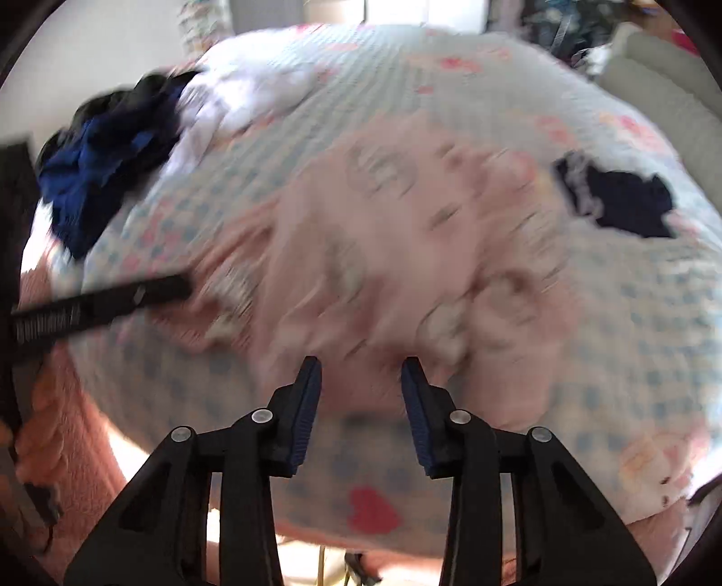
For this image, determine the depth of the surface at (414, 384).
The depth is 9.4 centimetres.

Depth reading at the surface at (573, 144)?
The surface at (573, 144) sits about 32.1 centimetres away.

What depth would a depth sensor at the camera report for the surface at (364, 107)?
The camera is 32.8 centimetres from the surface at (364, 107).

